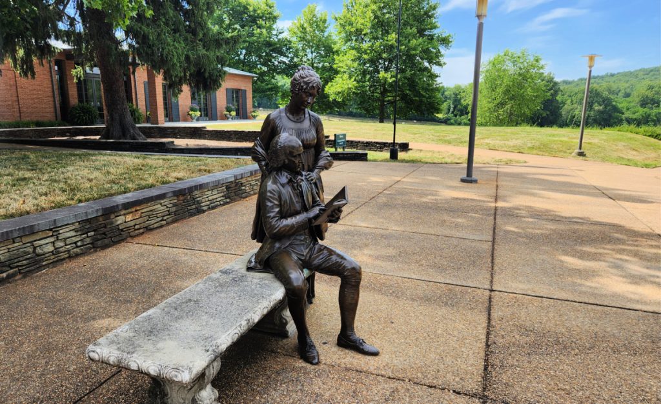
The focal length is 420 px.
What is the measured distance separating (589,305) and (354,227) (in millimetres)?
3323

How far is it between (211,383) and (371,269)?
247 cm

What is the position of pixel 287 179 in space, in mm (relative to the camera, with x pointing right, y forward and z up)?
(-312, 3023, 167)

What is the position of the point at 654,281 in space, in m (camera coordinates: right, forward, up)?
(3.56, 4.57, -0.88)

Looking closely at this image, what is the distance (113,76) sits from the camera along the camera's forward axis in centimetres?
1606

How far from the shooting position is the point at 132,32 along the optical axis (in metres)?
14.8

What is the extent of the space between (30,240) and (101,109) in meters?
25.8

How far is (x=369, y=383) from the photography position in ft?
8.80

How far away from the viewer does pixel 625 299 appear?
4094mm

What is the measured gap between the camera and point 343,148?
16.7 m

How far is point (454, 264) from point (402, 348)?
2085mm

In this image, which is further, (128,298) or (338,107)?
(338,107)

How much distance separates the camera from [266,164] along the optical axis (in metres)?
3.61

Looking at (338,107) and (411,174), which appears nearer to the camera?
(411,174)

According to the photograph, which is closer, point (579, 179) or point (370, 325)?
point (370, 325)

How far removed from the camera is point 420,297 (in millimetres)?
4016

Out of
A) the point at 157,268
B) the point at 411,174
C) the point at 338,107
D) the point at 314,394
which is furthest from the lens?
the point at 338,107

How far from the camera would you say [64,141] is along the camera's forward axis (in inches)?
571

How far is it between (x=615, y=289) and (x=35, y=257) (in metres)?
6.11

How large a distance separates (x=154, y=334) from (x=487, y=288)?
10.6 ft

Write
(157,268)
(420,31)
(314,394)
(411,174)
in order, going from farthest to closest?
(420,31) > (411,174) > (157,268) > (314,394)

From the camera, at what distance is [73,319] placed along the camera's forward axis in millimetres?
3461

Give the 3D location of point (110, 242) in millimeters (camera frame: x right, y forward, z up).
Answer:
(-2840, 5371, -530)
